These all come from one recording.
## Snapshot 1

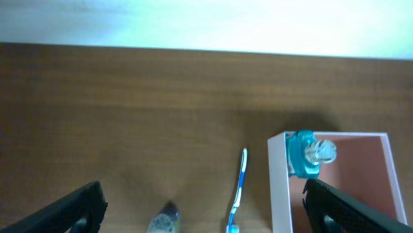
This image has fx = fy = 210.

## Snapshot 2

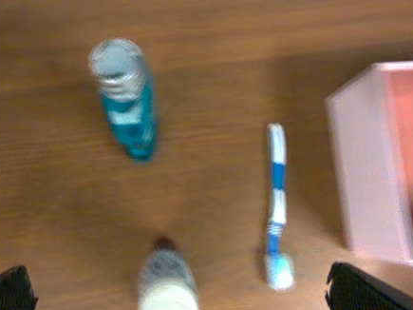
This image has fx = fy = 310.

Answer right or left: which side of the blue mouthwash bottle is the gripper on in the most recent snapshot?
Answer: Right.
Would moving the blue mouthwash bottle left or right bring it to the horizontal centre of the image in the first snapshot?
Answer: Left.
